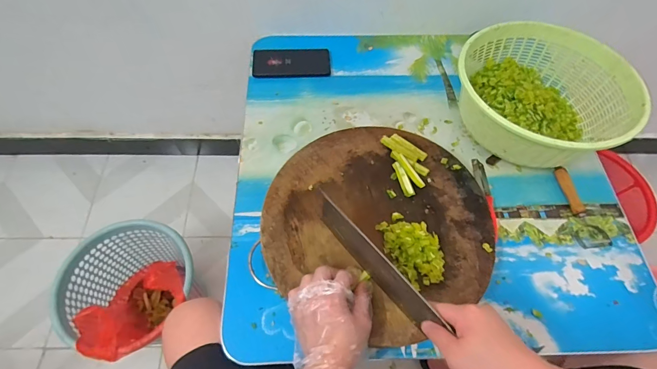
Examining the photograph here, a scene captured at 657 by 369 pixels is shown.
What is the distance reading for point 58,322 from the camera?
27.12 inches

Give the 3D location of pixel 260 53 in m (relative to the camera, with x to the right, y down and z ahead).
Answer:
(-0.143, -0.275, 0.741)

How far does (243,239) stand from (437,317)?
0.314 m

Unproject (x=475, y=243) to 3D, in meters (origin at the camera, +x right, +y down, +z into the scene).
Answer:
(0.216, 0.086, 0.520)

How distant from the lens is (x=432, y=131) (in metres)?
0.674

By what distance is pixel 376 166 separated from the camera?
578mm

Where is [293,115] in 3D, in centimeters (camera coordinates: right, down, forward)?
(-6.7, -13.3, 68.3)

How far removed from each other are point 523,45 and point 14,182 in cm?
141.5

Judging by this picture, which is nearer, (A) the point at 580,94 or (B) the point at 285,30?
(A) the point at 580,94

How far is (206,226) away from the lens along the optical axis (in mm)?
1057

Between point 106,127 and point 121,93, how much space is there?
128 mm

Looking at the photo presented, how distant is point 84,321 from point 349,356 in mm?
637

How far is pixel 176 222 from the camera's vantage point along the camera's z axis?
106.2 centimetres

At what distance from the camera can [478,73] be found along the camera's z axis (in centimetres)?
68.8

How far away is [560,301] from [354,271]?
0.319 metres

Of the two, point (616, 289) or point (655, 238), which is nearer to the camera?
point (616, 289)

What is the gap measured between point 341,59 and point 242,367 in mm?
596

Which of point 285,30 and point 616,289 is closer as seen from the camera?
point 616,289

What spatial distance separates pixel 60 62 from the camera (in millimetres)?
998

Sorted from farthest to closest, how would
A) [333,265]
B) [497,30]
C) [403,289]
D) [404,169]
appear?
[497,30]
[404,169]
[333,265]
[403,289]

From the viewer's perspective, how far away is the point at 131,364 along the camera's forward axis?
93.1 centimetres

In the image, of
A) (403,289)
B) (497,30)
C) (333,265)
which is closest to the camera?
(403,289)

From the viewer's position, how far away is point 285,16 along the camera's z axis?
2.571 feet
